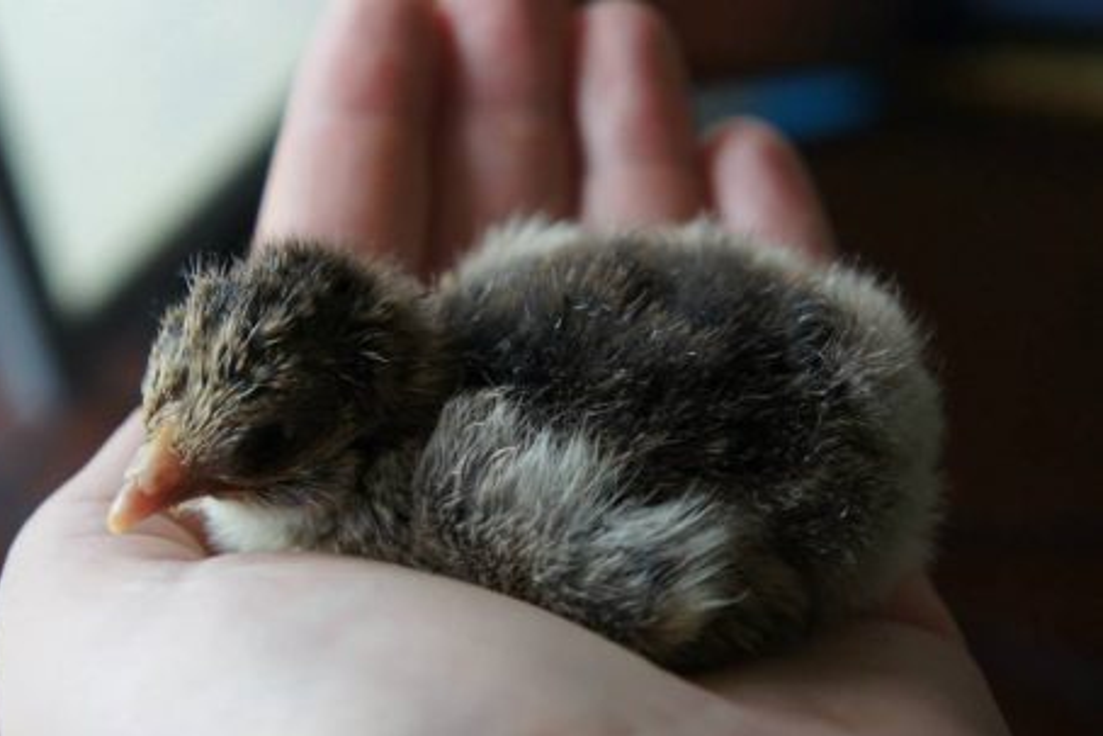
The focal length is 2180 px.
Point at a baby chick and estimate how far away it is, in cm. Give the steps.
Pixel: (564, 426)
Endpoints: (149, 389), (936, 462)
Size in the image = √((936 − 149)² + (462 − 389)²) = 790 px
Physical size ≈ 8.0 cm
Distance from the camera = focal length × physical size ÷ size in the image = 2180 × 8.0 ÷ 790 = 22.1 cm
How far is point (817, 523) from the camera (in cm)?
22.0
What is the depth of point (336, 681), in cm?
20.0
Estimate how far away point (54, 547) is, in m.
0.230
